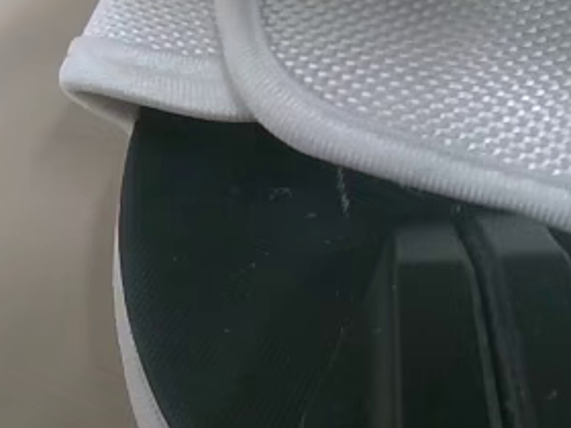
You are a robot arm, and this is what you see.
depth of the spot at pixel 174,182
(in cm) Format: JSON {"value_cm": 11.1}
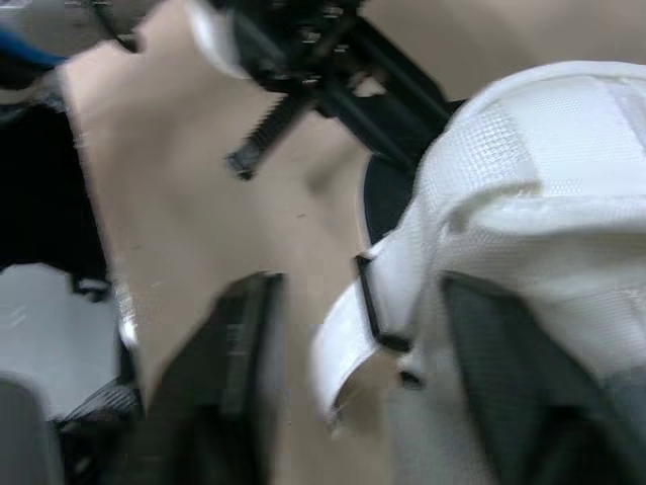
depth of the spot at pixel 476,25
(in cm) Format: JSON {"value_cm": 18.4}
